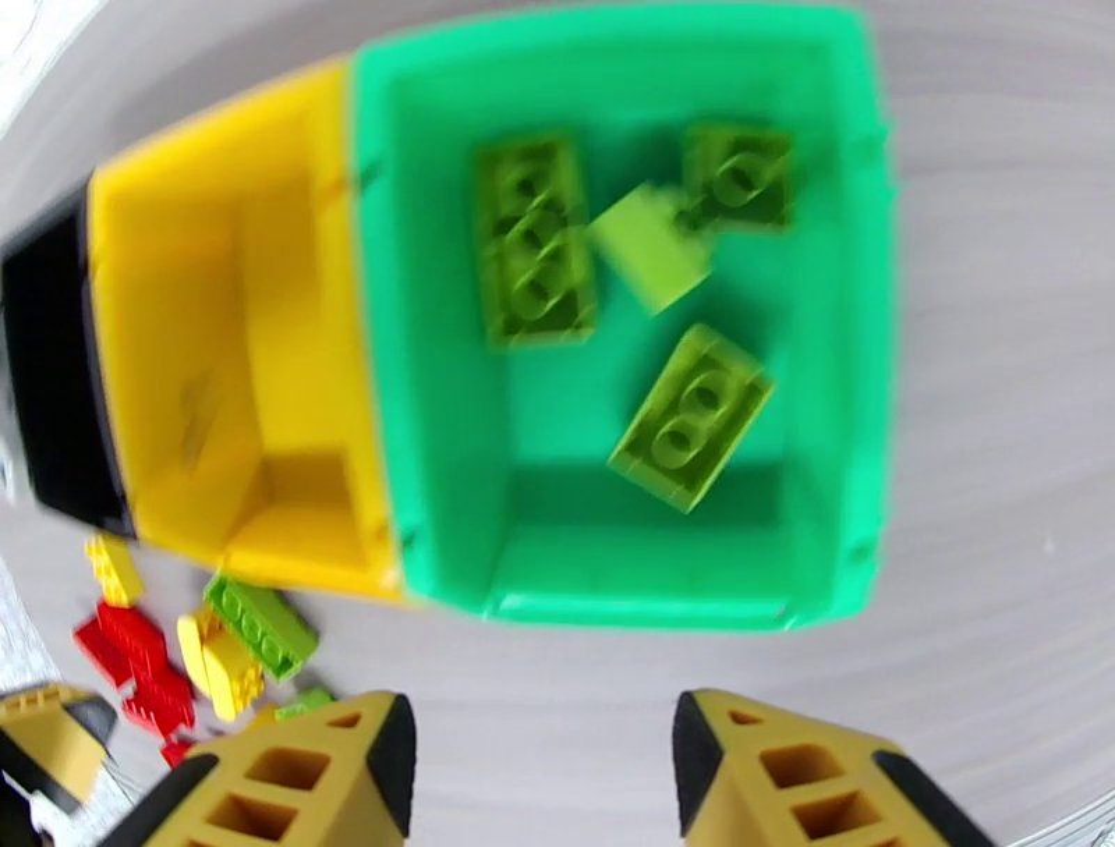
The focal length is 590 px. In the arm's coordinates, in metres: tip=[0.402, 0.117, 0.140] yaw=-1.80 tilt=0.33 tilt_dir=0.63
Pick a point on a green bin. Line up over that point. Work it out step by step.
Green bin: pixel (641, 578)
Going straight down, the gripper lands at: (650, 478)
Offset right in the picture ≈ 0.001 m
Offset up in the picture ≈ -0.023 m
Picture right, in the arm's axes = (cos(yaw), sin(yaw)) = (cos(-1.80), sin(-1.80)) = (-0.227, -0.974)
Picture up, in the arm's axes = (-sin(yaw), cos(yaw)) = (0.974, -0.227)
Move = offset right · picture right + offset up · picture up = 0.001 · (-0.227, -0.974) + (-0.023) · (0.974, -0.227) = (-0.023, 0.004) m
New position = tip + move = (0.402, 0.117) + (-0.023, 0.004) = (0.379, 0.121) m
Length of the move = √((-0.023)² + 0.004²) = 0.023 m
Lined up before moving (within 0.02 m)? 0.023 ≥ 0.02, so no
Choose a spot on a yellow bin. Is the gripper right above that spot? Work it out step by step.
Yellow bin: pixel (181, 279)
Going straight down, the gripper lands at: (650, 478)
Offset right in the picture ≈ -0.173 m
Offset up in the picture ≈ 0.080 m
Picture right, in the arm's axes = (cos(yaw), sin(yaw)) = (cos(-1.80), sin(-1.80)) = (-0.227, -0.974)
Picture up, in the arm's axes = (-sin(yaw), cos(yaw)) = (0.974, -0.227)
Move = offset right · picture right + offset up · picture up = -0.173 · (-0.227, -0.974) + 0.080 · (0.974, -0.227) = (0.117, 0.150) m
New position = tip + move = (0.402, 0.117) + (0.117, 0.150) = (0.519, 0.267) m
Length of the move = √(0.117² + 0.150²) = 0.190 m
Lined up (within 0.02 m)? 0.190 ≥ 0.02, so no
